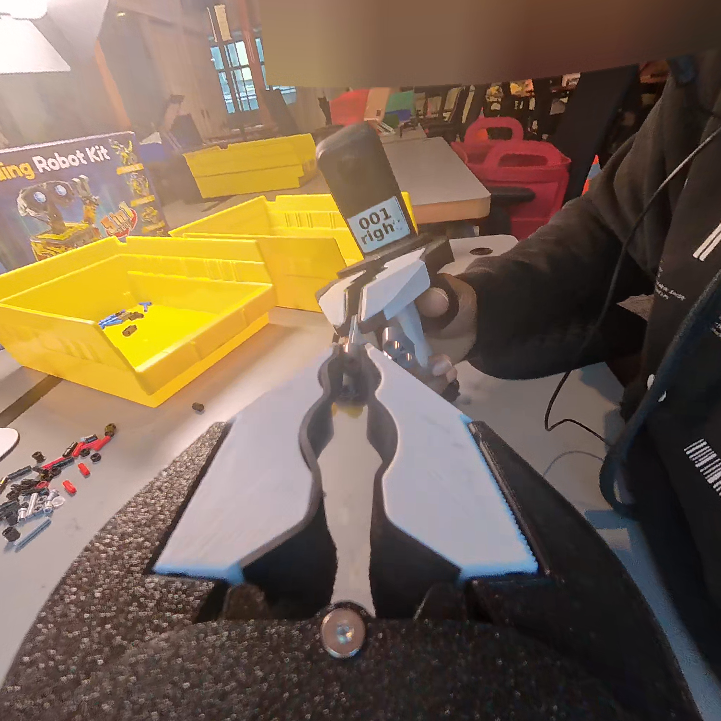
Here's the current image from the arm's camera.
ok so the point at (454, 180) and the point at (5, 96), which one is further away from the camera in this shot The point at (454, 180).
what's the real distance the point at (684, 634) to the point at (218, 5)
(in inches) About 232.1 inches.
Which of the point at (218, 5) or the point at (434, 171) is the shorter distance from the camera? The point at (434, 171).
